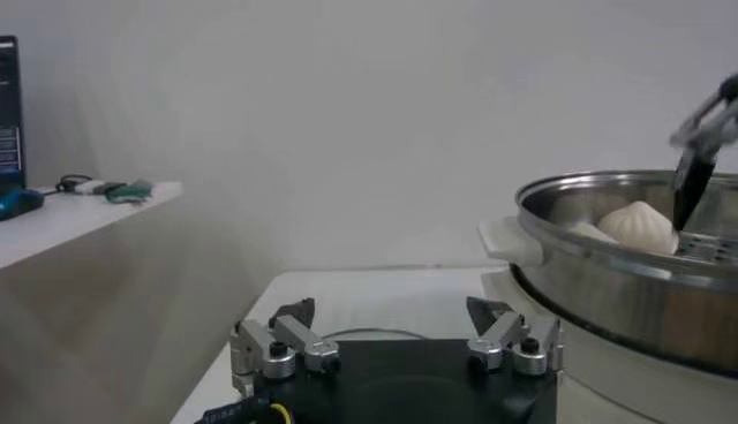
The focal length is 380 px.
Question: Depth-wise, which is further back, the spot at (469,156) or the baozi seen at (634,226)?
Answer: The spot at (469,156).

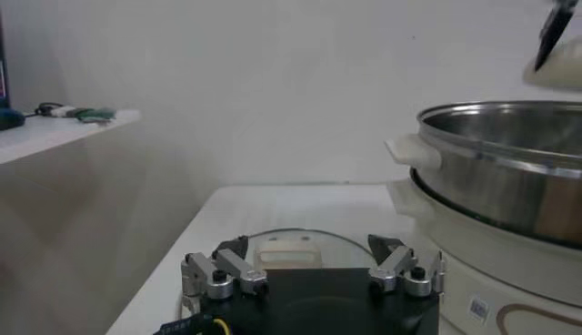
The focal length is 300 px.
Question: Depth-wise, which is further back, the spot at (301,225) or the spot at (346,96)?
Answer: The spot at (346,96).

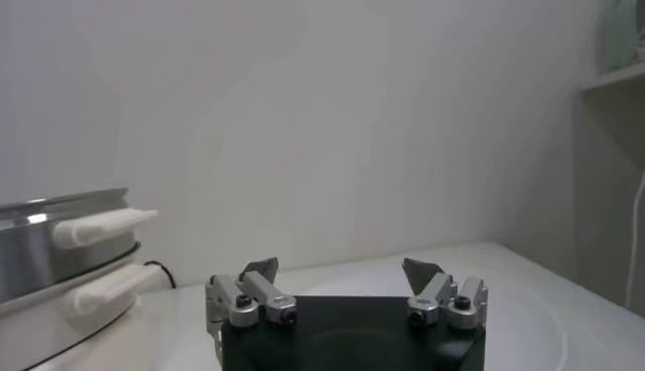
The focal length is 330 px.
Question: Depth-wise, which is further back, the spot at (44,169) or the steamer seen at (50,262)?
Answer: The spot at (44,169).

